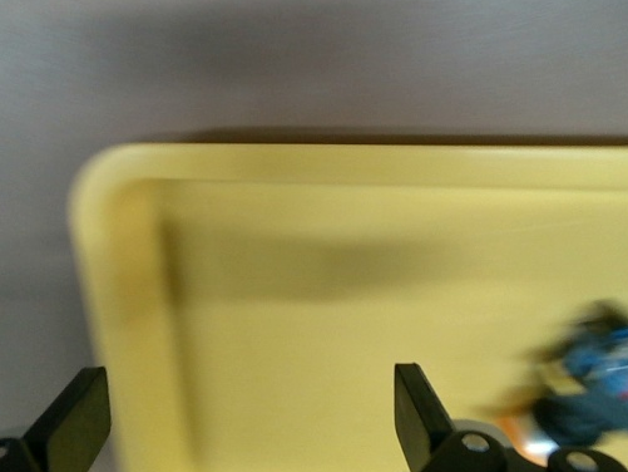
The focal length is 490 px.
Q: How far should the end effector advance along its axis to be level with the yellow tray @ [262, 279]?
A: About 2.9 in along the axis.
